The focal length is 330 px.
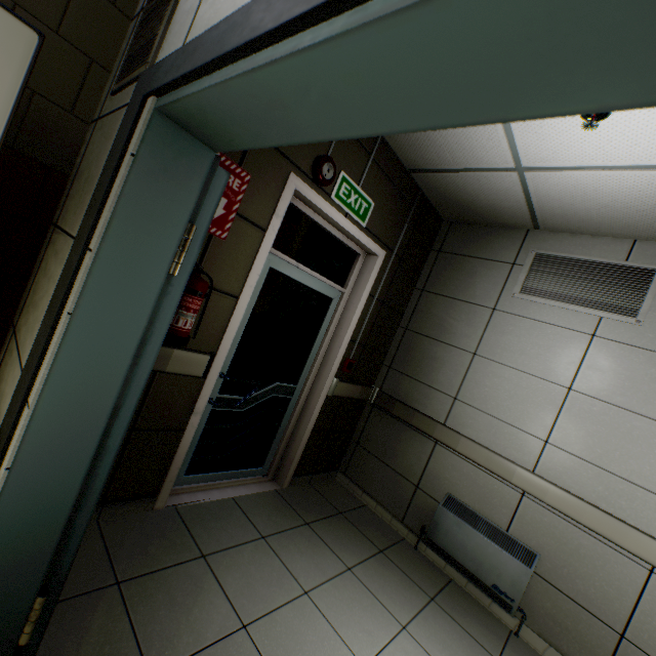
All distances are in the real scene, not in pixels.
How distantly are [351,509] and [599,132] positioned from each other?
3.58m

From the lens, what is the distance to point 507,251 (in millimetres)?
3330

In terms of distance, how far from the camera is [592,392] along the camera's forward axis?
2656mm

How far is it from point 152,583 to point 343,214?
9.02 feet

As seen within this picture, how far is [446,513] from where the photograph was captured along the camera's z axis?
298 centimetres

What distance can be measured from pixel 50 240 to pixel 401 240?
9.31 ft

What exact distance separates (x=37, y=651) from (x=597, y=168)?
3.76 meters

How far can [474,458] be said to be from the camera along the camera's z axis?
303cm

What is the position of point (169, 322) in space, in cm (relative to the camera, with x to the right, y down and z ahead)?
(-58, -2, 120)

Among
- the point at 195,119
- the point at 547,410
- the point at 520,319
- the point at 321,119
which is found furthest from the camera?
the point at 520,319

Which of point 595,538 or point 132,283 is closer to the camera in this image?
point 132,283

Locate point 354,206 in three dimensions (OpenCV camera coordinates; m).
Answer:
(0.22, -1.02, 2.76)

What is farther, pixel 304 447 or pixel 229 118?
pixel 304 447

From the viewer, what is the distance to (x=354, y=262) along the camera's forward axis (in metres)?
3.24

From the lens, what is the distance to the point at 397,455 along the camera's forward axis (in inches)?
139

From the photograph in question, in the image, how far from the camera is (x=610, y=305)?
8.87 ft

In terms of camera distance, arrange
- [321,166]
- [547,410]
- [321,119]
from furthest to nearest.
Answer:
[547,410] → [321,166] → [321,119]

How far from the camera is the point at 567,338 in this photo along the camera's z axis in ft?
9.34

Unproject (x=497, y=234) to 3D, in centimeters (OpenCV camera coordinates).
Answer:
(178, -98, 344)

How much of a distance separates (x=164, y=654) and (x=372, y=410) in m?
2.71

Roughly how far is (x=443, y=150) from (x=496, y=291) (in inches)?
58.4

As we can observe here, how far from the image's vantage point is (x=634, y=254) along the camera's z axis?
270 centimetres
